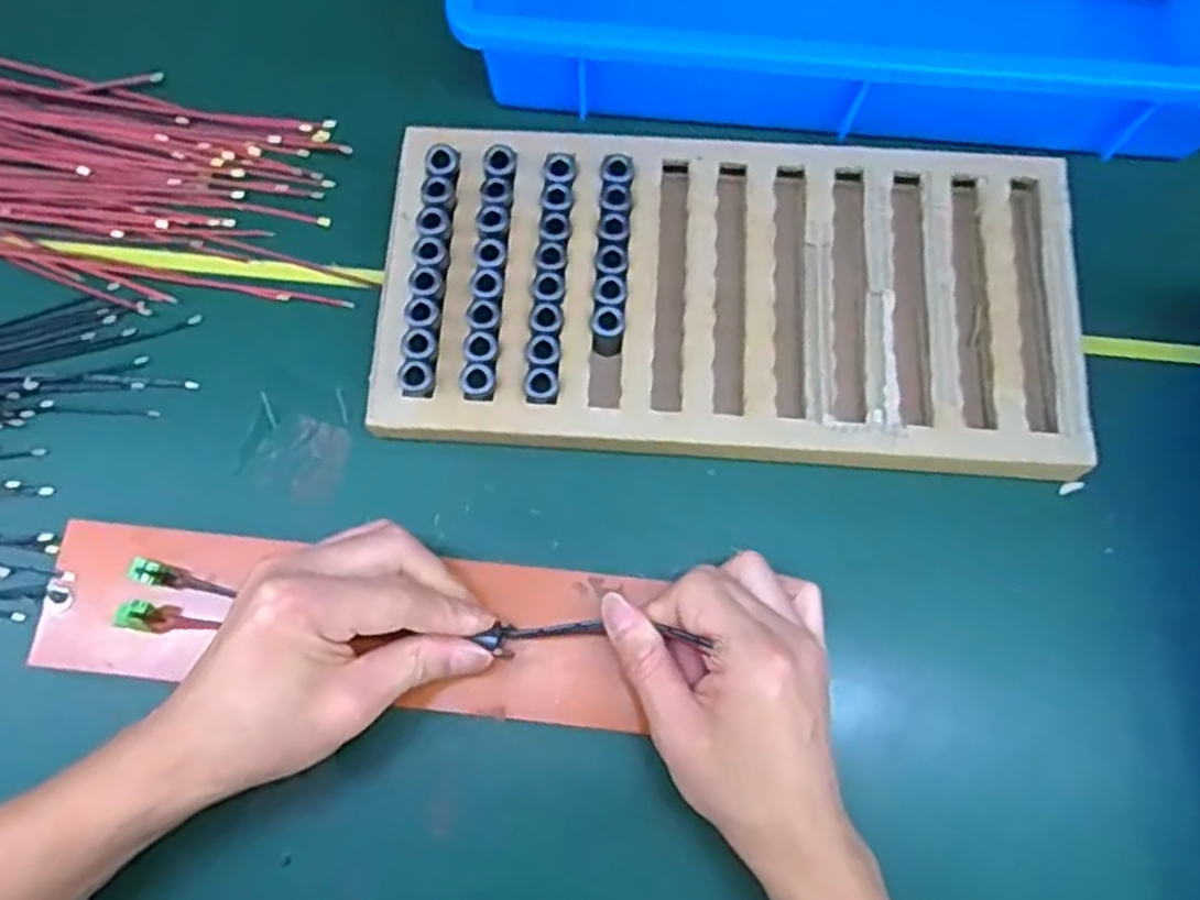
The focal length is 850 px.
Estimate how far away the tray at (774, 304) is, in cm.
45.5
